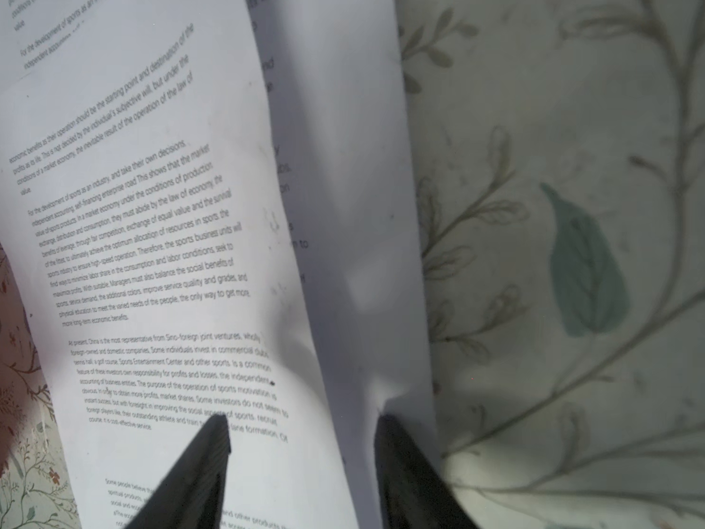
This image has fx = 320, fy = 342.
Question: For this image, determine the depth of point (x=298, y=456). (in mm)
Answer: 125 millimeters

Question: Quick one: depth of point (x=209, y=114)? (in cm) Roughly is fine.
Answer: 10 centimeters

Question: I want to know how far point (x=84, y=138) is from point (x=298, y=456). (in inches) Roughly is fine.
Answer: 6 inches

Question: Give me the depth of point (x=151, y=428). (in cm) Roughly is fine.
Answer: 15 centimeters

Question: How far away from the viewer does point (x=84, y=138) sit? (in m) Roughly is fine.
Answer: 0.13 meters

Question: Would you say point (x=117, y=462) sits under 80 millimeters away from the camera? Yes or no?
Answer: no

